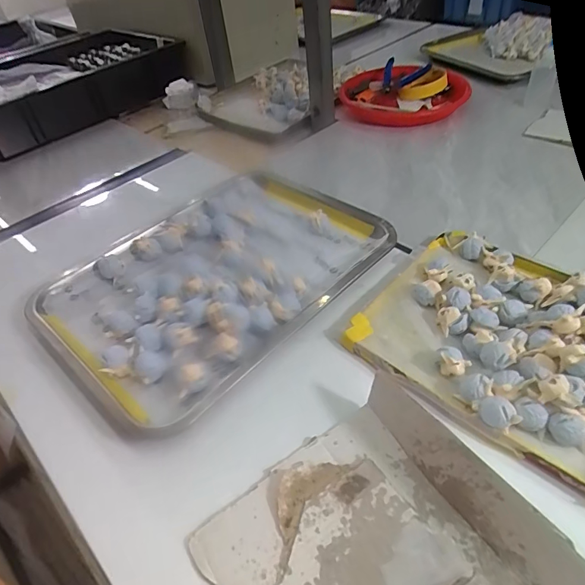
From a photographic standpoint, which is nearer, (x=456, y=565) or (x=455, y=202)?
(x=456, y=565)

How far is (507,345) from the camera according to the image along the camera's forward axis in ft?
1.170

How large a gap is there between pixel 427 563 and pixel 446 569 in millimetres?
11

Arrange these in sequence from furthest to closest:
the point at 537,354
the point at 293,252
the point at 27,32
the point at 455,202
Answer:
the point at 27,32, the point at 455,202, the point at 293,252, the point at 537,354

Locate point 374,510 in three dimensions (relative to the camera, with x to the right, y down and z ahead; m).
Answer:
(0.057, 0.150, 0.298)

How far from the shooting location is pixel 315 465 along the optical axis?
1.062 ft

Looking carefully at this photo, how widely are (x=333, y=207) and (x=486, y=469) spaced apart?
359mm

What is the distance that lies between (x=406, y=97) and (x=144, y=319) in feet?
2.103

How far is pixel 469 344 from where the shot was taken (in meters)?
0.382

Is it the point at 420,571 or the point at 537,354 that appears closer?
the point at 420,571

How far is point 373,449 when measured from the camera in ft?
1.074

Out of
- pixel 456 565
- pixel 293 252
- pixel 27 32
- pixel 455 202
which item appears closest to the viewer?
pixel 456 565

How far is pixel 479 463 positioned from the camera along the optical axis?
0.888 feet

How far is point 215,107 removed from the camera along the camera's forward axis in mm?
922

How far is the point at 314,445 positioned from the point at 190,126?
2.410 ft

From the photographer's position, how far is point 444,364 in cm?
36.3

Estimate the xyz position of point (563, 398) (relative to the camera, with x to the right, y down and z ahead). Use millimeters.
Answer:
(195, 76, 312)

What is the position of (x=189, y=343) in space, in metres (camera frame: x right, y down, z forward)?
(-0.096, 0.048, 0.406)

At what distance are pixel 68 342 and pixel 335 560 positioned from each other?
30.9 cm

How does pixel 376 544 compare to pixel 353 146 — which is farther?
pixel 353 146

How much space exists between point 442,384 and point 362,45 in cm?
104.9

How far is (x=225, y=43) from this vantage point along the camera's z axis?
102.8 cm

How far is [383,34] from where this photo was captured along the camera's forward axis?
114.5cm
